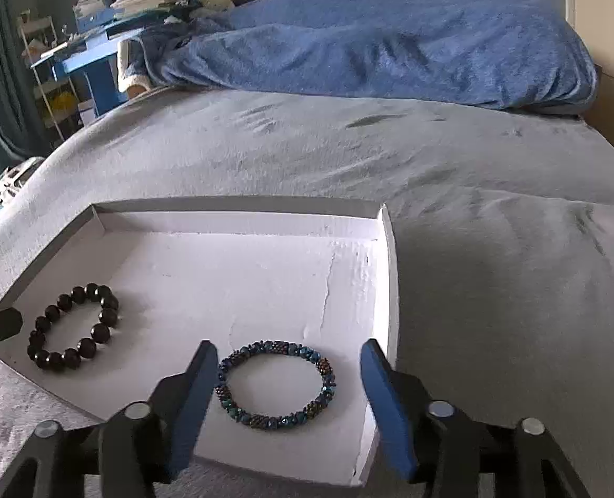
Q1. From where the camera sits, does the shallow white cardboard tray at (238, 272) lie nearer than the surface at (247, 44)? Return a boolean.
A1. true

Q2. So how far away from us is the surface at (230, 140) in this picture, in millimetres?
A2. I'd estimate 463 mm.

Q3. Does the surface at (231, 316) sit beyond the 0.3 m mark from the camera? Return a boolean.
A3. false

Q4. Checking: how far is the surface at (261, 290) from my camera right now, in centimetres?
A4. Looks like 22.0 cm.

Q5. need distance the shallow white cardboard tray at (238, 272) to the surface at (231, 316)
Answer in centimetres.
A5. Straight line: 4.2 cm.

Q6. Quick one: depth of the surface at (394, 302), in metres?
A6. About 0.162 m.

